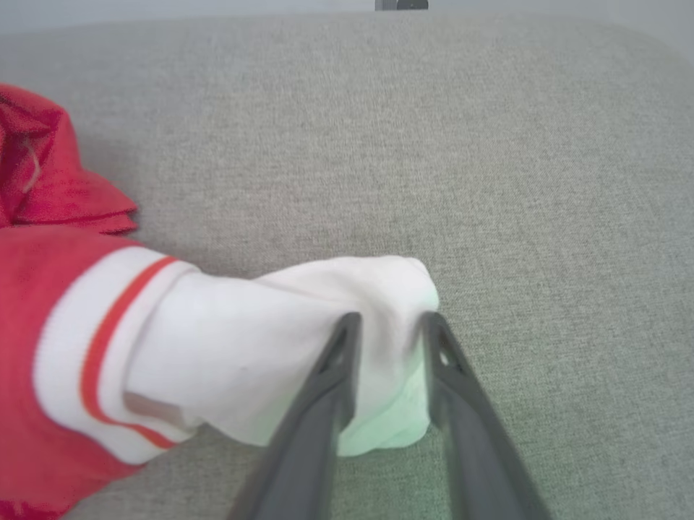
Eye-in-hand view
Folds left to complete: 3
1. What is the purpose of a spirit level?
A spirit level is used to check whether a surface is perfectly horizontal or vertical.
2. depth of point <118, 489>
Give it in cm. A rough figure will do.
13 cm
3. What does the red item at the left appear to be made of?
Soft woven or knitted fabric
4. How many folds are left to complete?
There are 3 folds left to complete.
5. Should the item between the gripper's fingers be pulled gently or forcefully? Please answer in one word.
Gently
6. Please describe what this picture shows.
A gripper's two dark fingers are positioned at the end of a white piece of cloth attached to red fabric with a white and red striped band, lying on a grey surface.
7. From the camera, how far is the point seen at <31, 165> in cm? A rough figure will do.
14 cm
